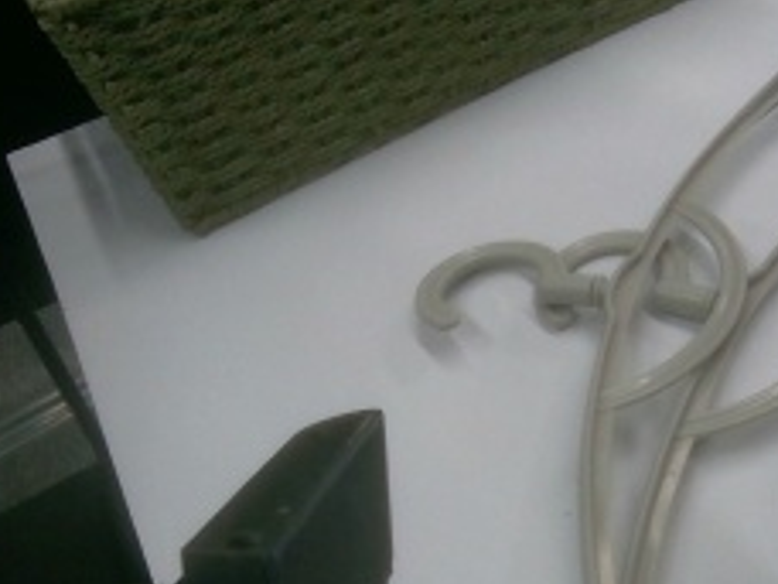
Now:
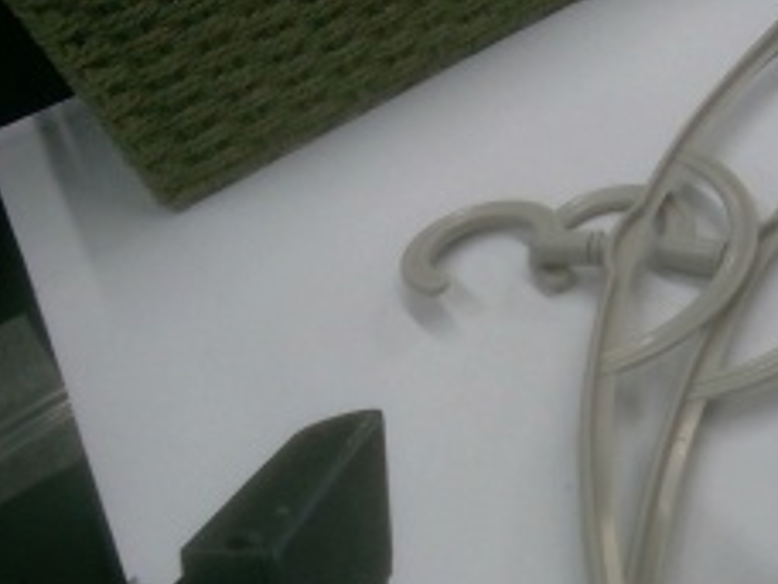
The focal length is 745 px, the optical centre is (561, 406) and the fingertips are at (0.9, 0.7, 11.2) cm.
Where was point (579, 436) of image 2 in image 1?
[579, 467]
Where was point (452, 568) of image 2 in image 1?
out of view
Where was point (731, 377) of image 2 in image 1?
[720, 416]
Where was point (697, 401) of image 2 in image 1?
[687, 438]
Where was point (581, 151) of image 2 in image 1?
[585, 196]
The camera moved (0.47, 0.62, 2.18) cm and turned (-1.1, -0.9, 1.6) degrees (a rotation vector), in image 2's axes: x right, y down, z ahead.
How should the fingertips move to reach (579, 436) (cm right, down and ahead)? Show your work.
Same point in image 1: (579, 467)
Lens distortion: small
Corrected for the turn = (579, 467) rotated by (1.1, 0.9, -1.6) degrees = (592, 452)
Shift in y = 452 - 436 = 16 px
Pixels from centre = 452 - 406 = 46 px
Depth = (focal length * move down - pixels from centre * move ahead) / shift = (745 * 0.62 - 46 * 2.18) / 16 = (461.9 - 100.28) / 16 = 361.62 / 16 = 22.6 cm
Right of the camera = (x - centre x) * depth / focal length = (579 - 561) * 22.6 / 745 = 0.5 cm
Down from the camera = (y - centre y) * depth / focal length = (436 - 406) * 22.6 / 745 = 0.9 cm
Offset = (right, down, depth) - fingertips = (0.5, 0.9, 22.6) - (0.9, 0.7, 11.2) = (-0.4, 0.2, 11.4) cm
Is that point where the fingertips would close? no
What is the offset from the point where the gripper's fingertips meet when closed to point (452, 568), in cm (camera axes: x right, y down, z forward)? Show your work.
Same point in image 1: out of view, so can't triangulate
Depth by eye ~ 21.7 cm
Right of the camera = (x - centre x) * depth / focal length = (452 - 561) * 21.7 / 745 = -3.2 cm
Down from the camera = (y - centre y) * depth / focal length = (568 - 406) * 21.7 / 745 = 4.7 cm
Offset = (right, down, depth) - fingertips = (-3.2, 4.7, 21.7) - (0.9, 0.7, 11.2) = (-4.1, 4.0, 10.5) cm
Is that point where the fingertips would close? no
